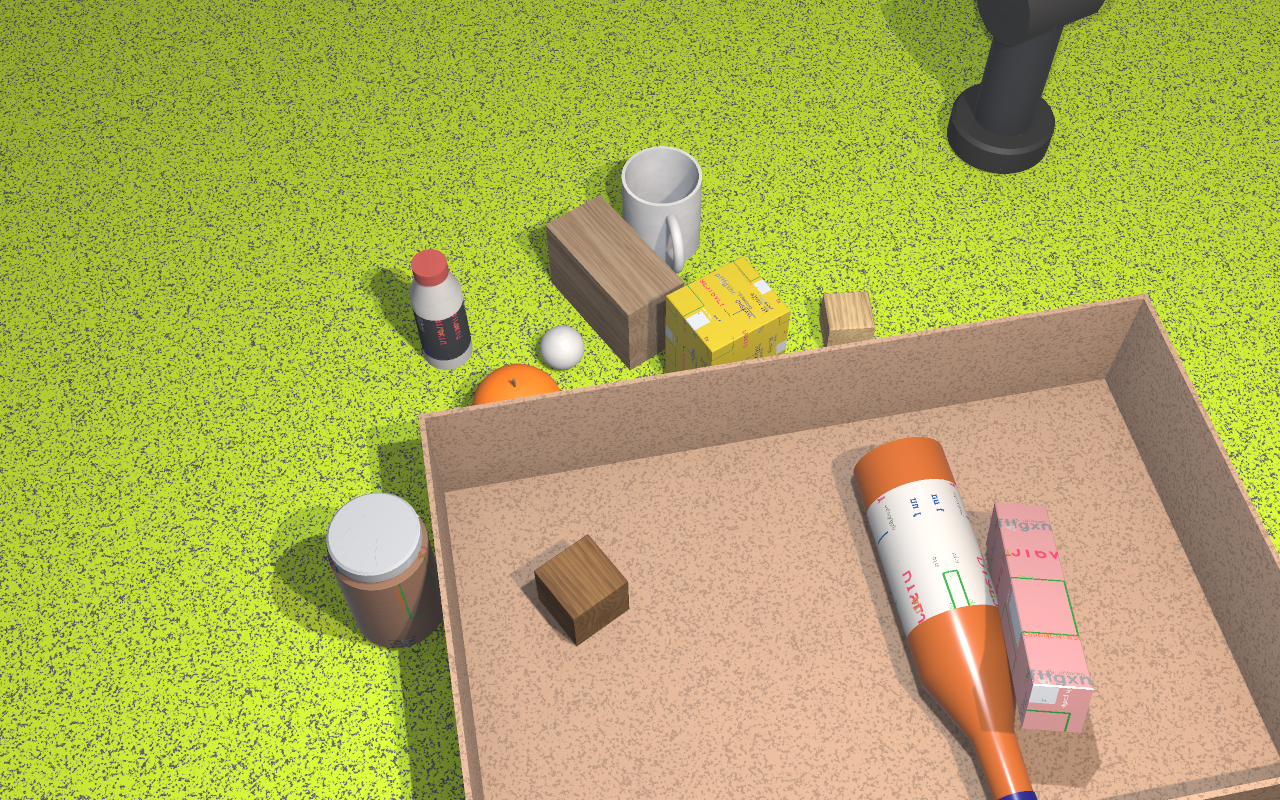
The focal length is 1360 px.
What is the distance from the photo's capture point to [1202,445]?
41.70 inches

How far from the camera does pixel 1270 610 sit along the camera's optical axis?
100.0cm

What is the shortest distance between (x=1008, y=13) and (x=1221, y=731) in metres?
0.630

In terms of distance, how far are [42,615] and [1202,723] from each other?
918 millimetres

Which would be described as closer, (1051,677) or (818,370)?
(1051,677)

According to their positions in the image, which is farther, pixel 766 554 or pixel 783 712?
pixel 766 554

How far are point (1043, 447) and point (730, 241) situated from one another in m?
0.352

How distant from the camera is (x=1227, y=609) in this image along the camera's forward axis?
3.488 feet

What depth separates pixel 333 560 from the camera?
98.2 cm

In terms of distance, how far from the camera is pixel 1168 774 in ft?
3.333

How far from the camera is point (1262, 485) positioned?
115.4 centimetres

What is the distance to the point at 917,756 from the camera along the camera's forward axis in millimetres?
1026

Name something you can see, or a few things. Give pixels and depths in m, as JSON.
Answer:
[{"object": "cube", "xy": [846, 318], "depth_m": 1.205}, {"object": "ball", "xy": [562, 347], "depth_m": 1.197}]

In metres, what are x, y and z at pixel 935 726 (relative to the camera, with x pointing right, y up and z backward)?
(0.226, -0.249, -1.038)

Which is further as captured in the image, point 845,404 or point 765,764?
point 845,404

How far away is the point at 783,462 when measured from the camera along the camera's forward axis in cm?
116.8

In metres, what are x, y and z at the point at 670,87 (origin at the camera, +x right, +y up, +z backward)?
(0.032, 0.327, -1.424)

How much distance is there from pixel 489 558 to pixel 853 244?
0.469 meters
